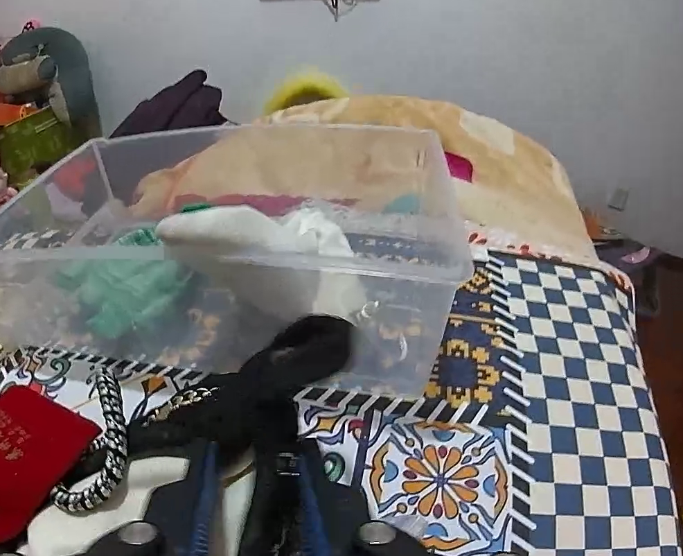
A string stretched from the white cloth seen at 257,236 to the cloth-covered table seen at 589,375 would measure 184 millimetres.
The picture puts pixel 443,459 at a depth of 165 millimetres.
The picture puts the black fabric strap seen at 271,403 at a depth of 115 millimetres.
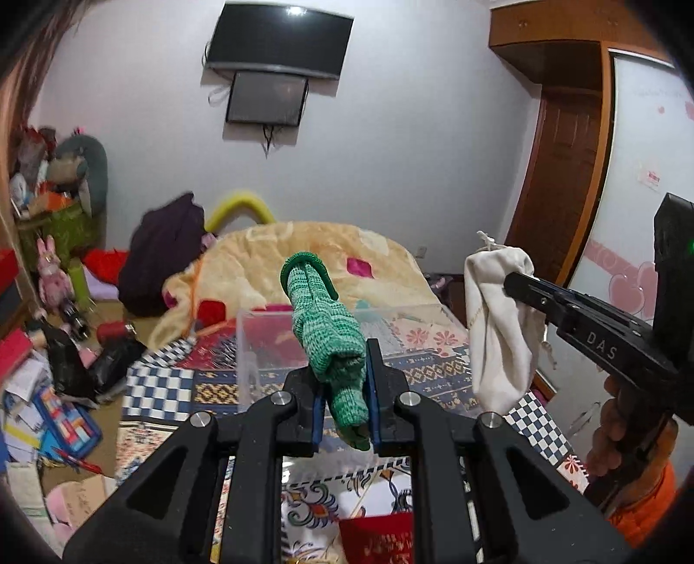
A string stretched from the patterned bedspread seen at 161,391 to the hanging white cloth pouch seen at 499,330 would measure 329 millimetres.
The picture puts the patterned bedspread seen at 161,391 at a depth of 220 millimetres.
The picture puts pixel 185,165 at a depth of 1171 millimetres.
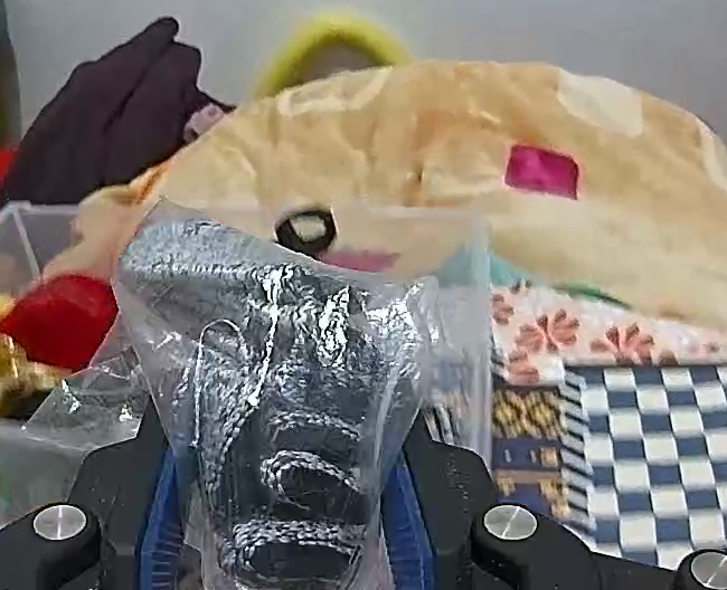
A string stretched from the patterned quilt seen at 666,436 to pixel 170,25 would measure 1025 millimetres.
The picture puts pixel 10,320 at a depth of 244 millimetres.
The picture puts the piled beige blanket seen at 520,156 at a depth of 767 millimetres.
